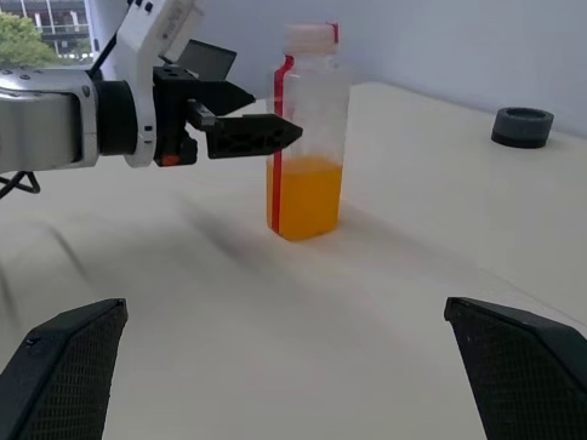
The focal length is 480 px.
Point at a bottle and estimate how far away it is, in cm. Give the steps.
Location: (308, 135)
Edges: (297, 241), (317, 25)
Size in the image = √((317 − 297)² + (241 − 25)²) = 217 px
Physical size ≈ 15.9 cm
Distance from the camera = focal length × physical size ÷ size in the image = 480 × 15.9 ÷ 217 = 35.2 cm
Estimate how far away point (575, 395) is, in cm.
6.6
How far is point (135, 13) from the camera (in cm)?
28.0
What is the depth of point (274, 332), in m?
0.296
